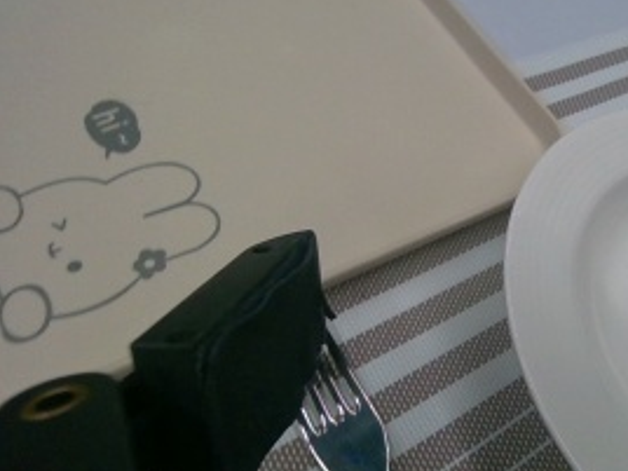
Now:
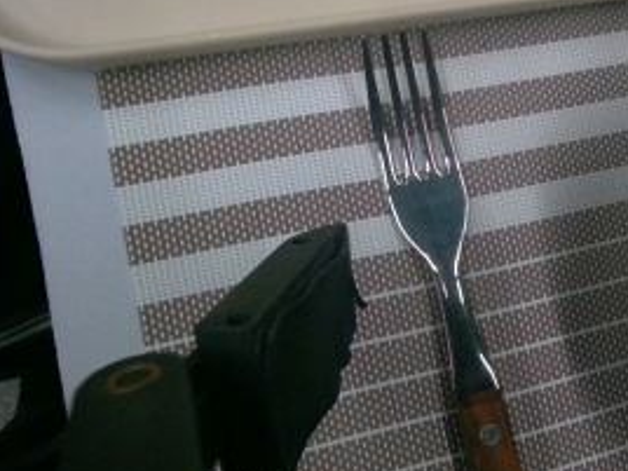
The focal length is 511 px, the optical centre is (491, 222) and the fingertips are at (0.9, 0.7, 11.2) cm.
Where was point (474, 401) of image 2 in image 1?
out of view
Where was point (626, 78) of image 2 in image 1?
[476, 287]
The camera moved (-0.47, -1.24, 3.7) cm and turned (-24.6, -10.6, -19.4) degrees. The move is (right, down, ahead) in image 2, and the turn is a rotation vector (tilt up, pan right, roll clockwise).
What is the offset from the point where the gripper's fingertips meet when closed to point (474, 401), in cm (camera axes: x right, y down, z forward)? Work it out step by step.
Same point in image 1: out of view, so can't triangulate
Depth by eye ≈ 14.8 cm
Right of the camera = (x - centre x) × depth / focal length = (474 - 491) × 14.8 / 511 = -0.5 cm
Down from the camera = (y - centre y) × depth / focal length = (401 - 222) × 14.8 / 511 = 5.2 cm
Offset = (right, down, depth) - fingertips = (-0.5, 5.2, 14.8) - (0.9, 0.7, 11.2) = (-1.4, 4.5, 3.6) cm
Would closing now pinch that exact spot? no
